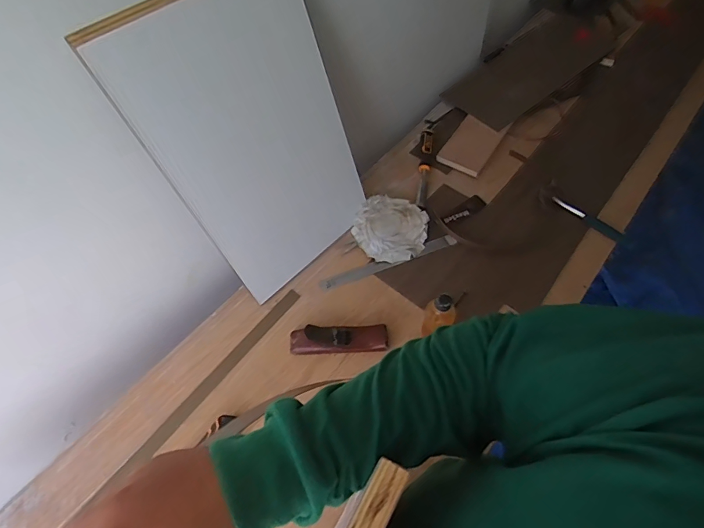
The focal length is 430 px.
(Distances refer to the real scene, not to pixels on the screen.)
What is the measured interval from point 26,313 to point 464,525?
1071 millimetres

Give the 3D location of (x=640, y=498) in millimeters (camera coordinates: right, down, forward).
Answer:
(127, 103, 178)

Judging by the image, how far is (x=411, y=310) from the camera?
910 mm

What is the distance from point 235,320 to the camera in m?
0.92

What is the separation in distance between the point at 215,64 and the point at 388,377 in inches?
26.25

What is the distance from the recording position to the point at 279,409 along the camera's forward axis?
31.7 cm

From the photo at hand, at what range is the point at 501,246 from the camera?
100.4cm

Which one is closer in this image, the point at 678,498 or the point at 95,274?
the point at 678,498

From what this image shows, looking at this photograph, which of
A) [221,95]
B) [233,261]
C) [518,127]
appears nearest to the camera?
[221,95]

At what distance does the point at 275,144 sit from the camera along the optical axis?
0.88 meters

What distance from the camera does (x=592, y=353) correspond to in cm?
27.1

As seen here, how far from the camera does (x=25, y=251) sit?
955 millimetres

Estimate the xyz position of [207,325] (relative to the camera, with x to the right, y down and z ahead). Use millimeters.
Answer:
(-295, 127, 910)

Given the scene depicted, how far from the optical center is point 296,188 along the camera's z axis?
930mm

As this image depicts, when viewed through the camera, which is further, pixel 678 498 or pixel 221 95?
pixel 221 95

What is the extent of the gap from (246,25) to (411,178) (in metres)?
0.52

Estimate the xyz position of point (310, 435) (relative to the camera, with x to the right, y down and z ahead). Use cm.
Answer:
(-2.7, 11.8, 29.6)

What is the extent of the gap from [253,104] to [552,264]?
2.491 ft

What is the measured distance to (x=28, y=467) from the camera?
3.533ft

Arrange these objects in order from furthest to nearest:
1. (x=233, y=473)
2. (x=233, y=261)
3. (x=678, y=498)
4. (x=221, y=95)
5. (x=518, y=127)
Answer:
(x=518, y=127) → (x=233, y=261) → (x=221, y=95) → (x=233, y=473) → (x=678, y=498)

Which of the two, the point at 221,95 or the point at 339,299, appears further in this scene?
the point at 339,299

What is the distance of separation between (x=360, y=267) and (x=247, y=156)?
33.3cm

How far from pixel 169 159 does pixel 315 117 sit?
0.933 ft
